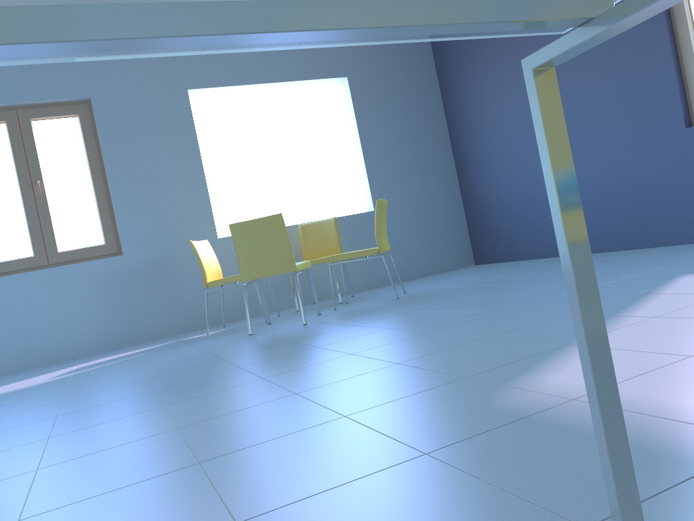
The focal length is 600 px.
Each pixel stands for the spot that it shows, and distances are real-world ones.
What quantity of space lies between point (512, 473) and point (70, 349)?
4.34 metres

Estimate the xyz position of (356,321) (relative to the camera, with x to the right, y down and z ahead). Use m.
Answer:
(0.05, 0.34, 3.30)

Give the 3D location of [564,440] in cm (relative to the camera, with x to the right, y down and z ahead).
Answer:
(37, 30, 102)

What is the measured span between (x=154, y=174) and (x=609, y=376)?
467 cm

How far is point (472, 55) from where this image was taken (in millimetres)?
5407

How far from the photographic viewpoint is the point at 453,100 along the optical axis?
19.0 ft

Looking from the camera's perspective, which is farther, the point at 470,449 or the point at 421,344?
the point at 421,344

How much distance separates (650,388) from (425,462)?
1.65 feet

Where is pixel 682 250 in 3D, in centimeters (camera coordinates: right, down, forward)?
(197, -6, 354)

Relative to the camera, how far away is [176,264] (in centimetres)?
489

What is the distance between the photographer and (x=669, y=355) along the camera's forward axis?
1399 mm

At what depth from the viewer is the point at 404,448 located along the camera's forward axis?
114 centimetres

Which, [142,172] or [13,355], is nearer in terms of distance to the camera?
[13,355]

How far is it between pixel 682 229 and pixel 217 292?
3452 mm

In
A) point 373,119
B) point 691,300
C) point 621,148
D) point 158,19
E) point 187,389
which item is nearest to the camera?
point 158,19

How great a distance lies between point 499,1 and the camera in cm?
52

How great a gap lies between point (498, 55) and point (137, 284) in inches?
139

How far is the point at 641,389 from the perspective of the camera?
120cm

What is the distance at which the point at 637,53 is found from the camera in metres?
3.90

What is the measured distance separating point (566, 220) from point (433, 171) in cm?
533

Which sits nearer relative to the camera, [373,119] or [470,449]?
[470,449]

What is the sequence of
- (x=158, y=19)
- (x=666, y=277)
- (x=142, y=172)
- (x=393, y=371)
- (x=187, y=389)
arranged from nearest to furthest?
(x=158, y=19) < (x=393, y=371) < (x=187, y=389) < (x=666, y=277) < (x=142, y=172)

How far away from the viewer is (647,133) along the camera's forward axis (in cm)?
394
